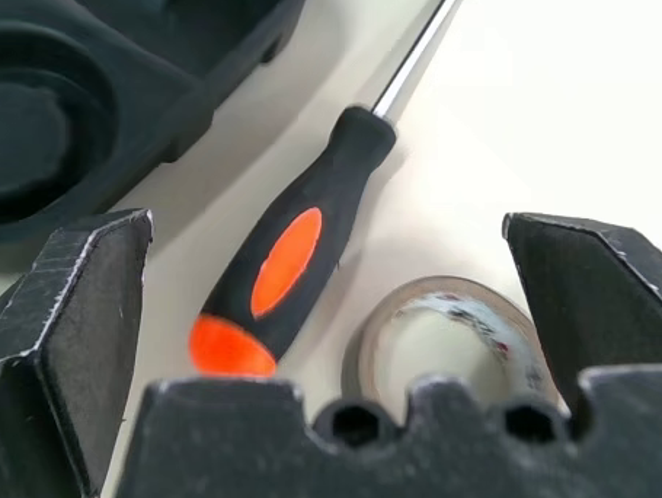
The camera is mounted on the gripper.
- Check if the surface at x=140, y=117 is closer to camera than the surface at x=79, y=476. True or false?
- false
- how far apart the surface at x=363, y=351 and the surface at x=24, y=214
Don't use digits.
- four inches
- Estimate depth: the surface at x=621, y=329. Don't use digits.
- three inches
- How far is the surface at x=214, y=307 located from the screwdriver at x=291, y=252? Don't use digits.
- one inch
